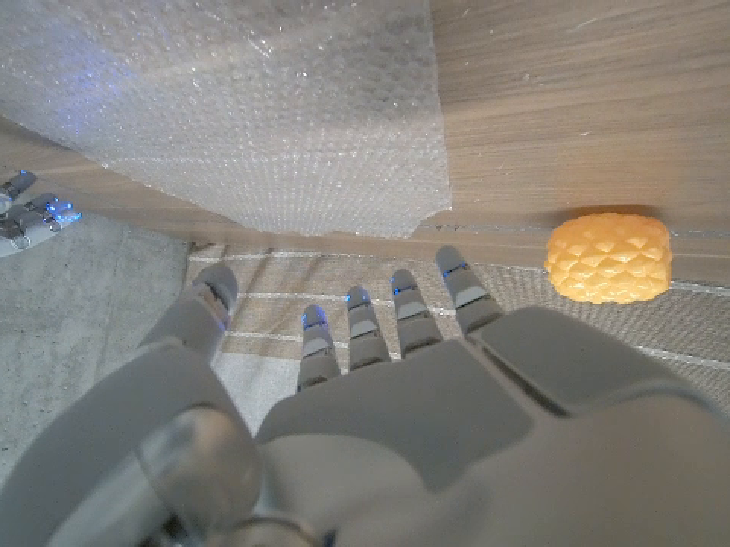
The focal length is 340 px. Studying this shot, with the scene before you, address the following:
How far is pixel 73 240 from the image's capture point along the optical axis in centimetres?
78.0

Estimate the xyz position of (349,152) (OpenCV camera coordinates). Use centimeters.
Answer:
(-1.6, -9.8, 30.3)

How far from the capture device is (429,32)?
0.545ft

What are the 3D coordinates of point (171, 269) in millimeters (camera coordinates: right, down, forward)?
(-637, -11, 1044)

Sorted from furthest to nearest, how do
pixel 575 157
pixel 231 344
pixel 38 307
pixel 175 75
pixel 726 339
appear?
pixel 231 344 → pixel 38 307 → pixel 726 339 → pixel 575 157 → pixel 175 75

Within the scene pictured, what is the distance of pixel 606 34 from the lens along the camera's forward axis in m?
0.17

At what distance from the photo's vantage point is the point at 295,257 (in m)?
0.92

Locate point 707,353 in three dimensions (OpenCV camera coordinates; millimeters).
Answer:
(539, 118, 598)

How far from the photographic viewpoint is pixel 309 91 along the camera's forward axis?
8.85 inches

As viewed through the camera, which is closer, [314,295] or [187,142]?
[187,142]

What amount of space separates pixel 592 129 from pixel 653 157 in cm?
5.9

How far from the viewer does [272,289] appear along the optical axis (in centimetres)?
94.3

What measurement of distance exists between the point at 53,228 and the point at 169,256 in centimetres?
76.8

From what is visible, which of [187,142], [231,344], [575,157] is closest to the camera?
[575,157]

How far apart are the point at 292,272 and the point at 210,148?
609 millimetres

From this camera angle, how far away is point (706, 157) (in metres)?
0.25

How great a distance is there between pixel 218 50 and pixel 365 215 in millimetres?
300

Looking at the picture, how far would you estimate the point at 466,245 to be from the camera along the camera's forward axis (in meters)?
0.59

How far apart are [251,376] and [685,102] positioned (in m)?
0.96

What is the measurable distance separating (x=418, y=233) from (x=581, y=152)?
299mm

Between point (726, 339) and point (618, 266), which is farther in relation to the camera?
point (726, 339)

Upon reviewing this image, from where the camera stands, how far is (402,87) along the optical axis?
0.21 m

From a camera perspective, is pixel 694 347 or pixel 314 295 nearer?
pixel 694 347
